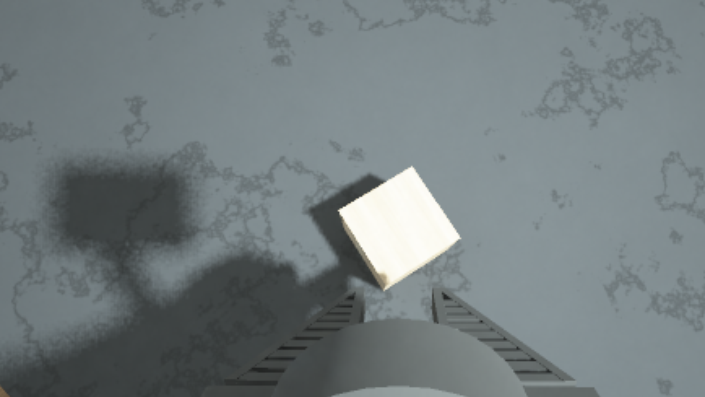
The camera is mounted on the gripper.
**What's the forward offset of the cube from the fingertips along the tool axis? Roughly is fine.**
5 centimetres

**What's the forward offset of pixel 173,192 from the fingertips along the tool axis? Roughly is fine.**
9 centimetres

**What's the forward offset of pixel 544,226 from the fingertips along the tool axis? Roughly is fine.**
9 centimetres

**Horizontal and vertical move so the jaws point at the cube? Roughly is fine.**
right by 0 centimetres, up by 1 centimetre

**How far must the arm move sideways so the gripper is aligned with pixel 544,226? Roughly is fine.**
right by 8 centimetres

